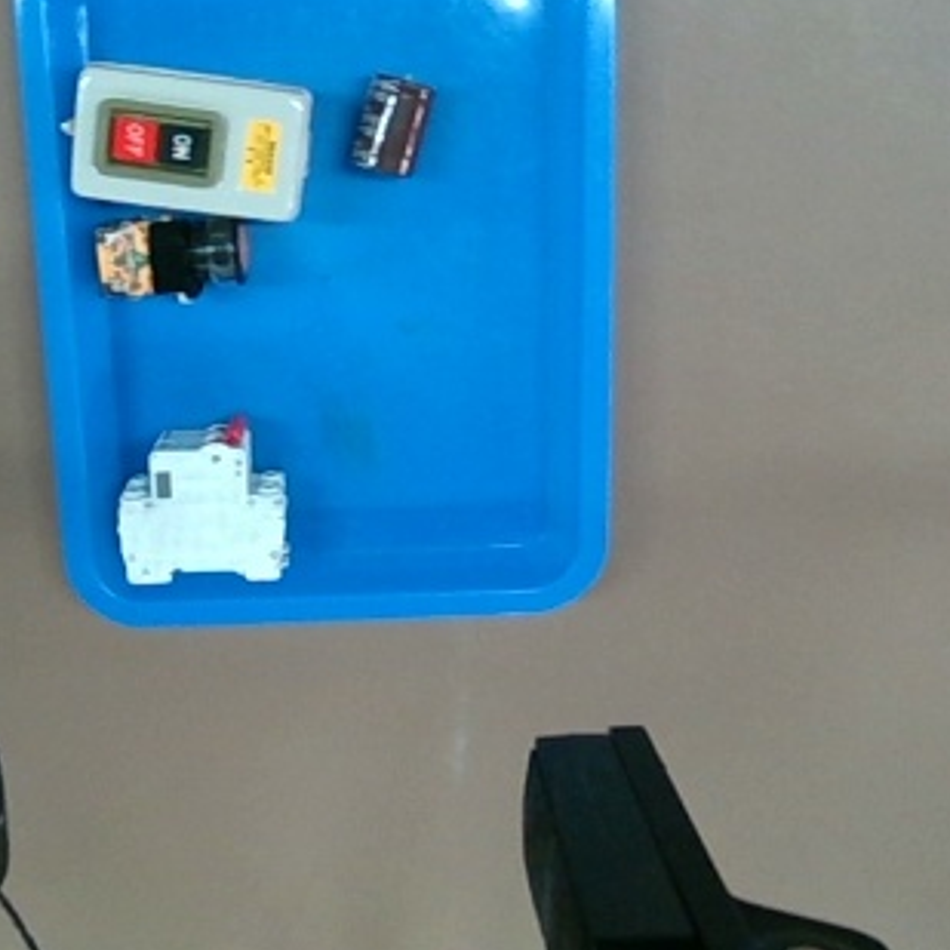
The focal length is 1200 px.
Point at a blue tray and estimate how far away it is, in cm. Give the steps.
Pixel: (410, 348)
Opposite edges: (38, 275), (609, 254)
Apparent span = √((609 - 38)² + (275 - 254)²) = 571 px
Actual span ≈ 26.1 cm
Distance from the camera = focal length × actual span / apparent span = 1200 × 26.1 / 571 = 54.9 cm
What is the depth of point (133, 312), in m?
0.578
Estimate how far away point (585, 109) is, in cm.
53.3
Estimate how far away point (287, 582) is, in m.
0.585
